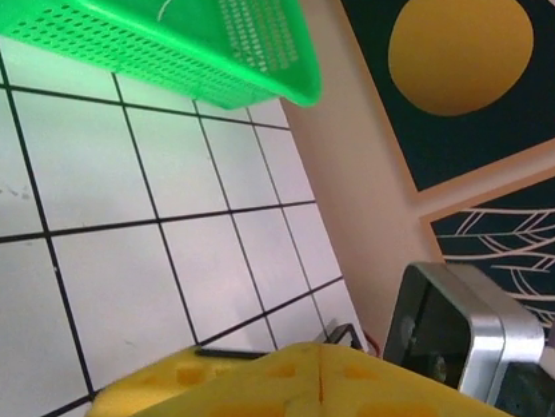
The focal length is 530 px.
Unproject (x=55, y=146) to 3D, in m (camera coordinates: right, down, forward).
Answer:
(-0.149, -0.042, 0.359)

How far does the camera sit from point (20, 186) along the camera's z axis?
32.7 centimetres

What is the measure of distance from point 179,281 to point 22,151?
14.7 cm

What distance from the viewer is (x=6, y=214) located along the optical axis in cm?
31.2

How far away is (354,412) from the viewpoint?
0.070m

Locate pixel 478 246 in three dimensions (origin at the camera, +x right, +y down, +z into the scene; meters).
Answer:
(0.251, 0.047, 0.649)

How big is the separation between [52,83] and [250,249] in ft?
0.750

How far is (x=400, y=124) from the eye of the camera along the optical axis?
0.687 metres

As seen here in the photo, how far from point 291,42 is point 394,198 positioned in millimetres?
254

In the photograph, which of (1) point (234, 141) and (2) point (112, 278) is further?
(1) point (234, 141)

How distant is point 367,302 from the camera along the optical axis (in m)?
0.715

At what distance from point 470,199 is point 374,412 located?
623mm

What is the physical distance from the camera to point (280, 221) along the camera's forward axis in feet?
1.905

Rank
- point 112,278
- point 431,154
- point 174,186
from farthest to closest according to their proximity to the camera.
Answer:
point 431,154 > point 174,186 > point 112,278

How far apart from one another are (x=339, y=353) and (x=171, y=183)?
0.376 metres

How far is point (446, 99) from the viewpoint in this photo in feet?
2.159

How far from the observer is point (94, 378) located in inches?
12.77

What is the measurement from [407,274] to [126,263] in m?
0.255

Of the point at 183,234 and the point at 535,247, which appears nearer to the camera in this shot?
the point at 183,234

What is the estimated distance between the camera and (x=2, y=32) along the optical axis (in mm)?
341

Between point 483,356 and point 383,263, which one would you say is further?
point 383,263

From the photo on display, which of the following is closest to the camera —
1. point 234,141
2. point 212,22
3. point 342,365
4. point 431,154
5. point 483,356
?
point 342,365

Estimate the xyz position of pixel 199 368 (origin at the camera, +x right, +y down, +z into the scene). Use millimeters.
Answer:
(-26, 52, 178)
